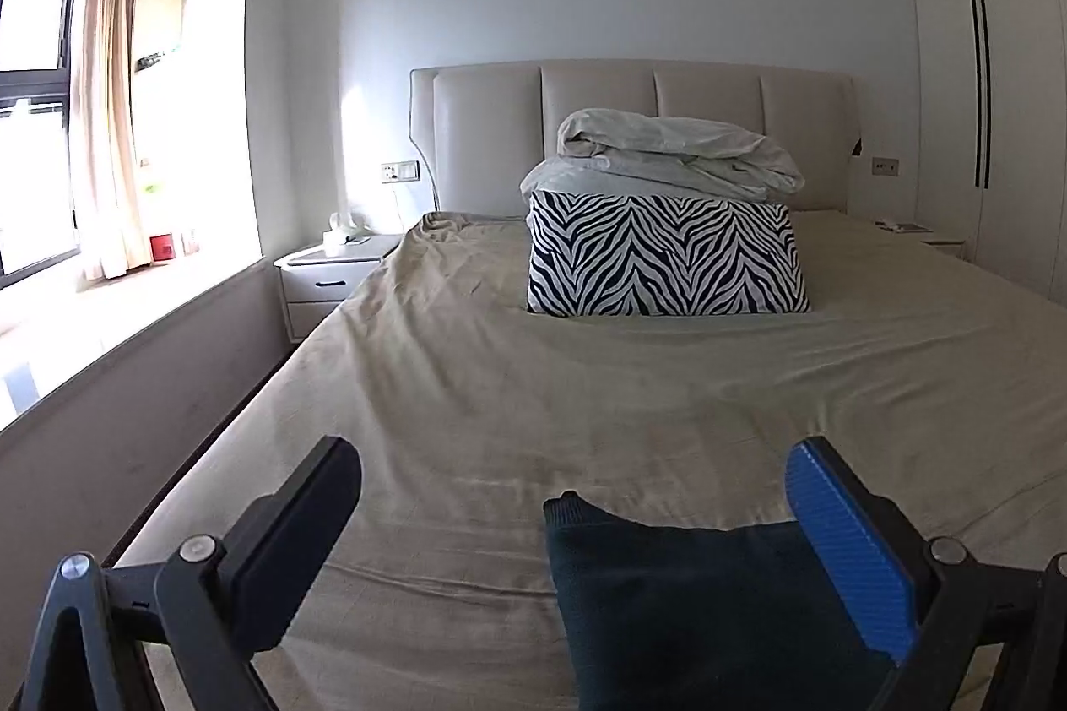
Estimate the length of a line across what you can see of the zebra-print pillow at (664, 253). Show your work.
Physical size ~ 58.1 cm
Opposite edges: (531, 253), (797, 253)
Size in the image = 797 - 531 = 266 px
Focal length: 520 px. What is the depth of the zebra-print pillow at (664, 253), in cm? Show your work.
Distance = focal length * physical size / size in the image = 520 * 58.1 / 266 = 113.6 cm
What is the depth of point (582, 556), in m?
0.38
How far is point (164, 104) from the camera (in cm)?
158.1
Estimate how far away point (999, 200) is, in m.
1.66
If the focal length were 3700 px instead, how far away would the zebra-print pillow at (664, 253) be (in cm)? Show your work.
Distance = focal length * physical size / size in the image = 3700 * 58.1 / 266 = 808.2 cm
